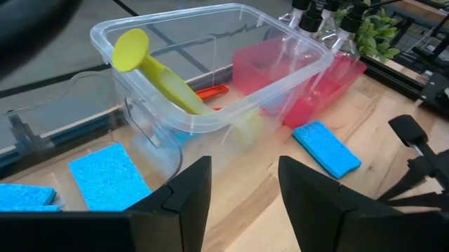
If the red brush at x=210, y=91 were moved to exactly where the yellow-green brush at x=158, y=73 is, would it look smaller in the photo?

No.

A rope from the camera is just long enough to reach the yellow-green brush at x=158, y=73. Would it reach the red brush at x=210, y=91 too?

No.

